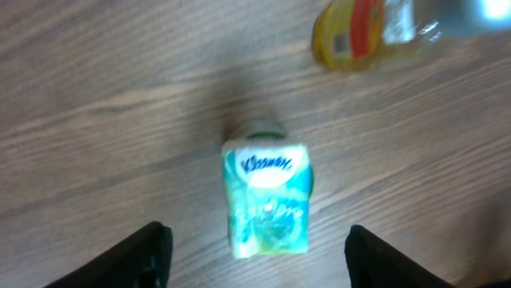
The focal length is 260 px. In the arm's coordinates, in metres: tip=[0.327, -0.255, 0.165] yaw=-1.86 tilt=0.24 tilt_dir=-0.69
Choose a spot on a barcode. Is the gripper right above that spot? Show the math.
Barcode: pixel (341, 39)
Spot straight below the gripper: (245, 178)
Gap right in the image ≈ 0.070 m
Gap up in the image ≈ 0.085 m
Image right, in the arm's axes = (cos(yaw), sin(yaw)) = (cos(-1.86), sin(-1.86)) = (-0.285, -0.958)
Image up, in the arm's axes = (-sin(yaw), cos(yaw)) = (0.958, -0.285)
Move = gap right × image right + gap up × image up = 0.070 × (-0.285, -0.958) + 0.085 × (0.958, -0.285) = (0.061, -0.091) m
Target = tip + move = (0.327, -0.255) + (0.061, -0.091) = (0.388, -0.346) m
Length of the move = √(0.061² + (-0.091)²) = 0.110 m
Lined up (within 0.02 m)? 0.110 ≥ 0.02, so no
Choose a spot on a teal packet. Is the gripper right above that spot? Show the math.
Teal packet: pixel (268, 176)
Spot straight below the gripper: (245, 178)
Gap right in the image ≈ 0.014 m
Gap up in the image ≈ 0.001 m
Image right, in the arm's axes = (cos(yaw), sin(yaw)) = (cos(-1.86), sin(-1.86)) = (-0.285, -0.958)
Image up, in the arm's axes = (-sin(yaw), cos(yaw)) = (0.958, -0.285)
Move = gap right × image right + gap up × image up = 0.014 × (-0.285, -0.958) + 0.001 × (0.958, -0.285) = (-0.003, -0.014) m
Target = tip + move = (0.327, -0.255) + (-0.003, -0.014) = (0.324, -0.269) m
Length of the move = √((-0.003)² + (-0.014)²) = 0.014 m
Lined up (within 0.02 m)? 0.014 < 0.02, so yes
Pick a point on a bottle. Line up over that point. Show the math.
Bottle: pixel (378, 35)
Spot straight below the gripper: (245, 178)
Gap right in the image ≈ 0.071 m
Gap up in the image ≈ 0.081 m
Image right, in the arm's axes = (cos(yaw), sin(yaw)) = (cos(-1.86), sin(-1.86)) = (-0.285, -0.958)
Image up, in the arm's axes = (-sin(yaw), cos(yaw)) = (0.958, -0.285)
Move = gap right × image right + gap up × image up = 0.071 × (-0.285, -0.958) + 0.081 × (0.958, -0.285) = (0.057, -0.091) m
Target = tip + move = (0.327, -0.255) + (0.057, -0.091) = (0.384, -0.346) m
Length of the move = √(0.057² + (-0.091)²) = 0.107 m
Lined up before moving (within 0.02 m)? 0.107 ≥ 0.02, so no
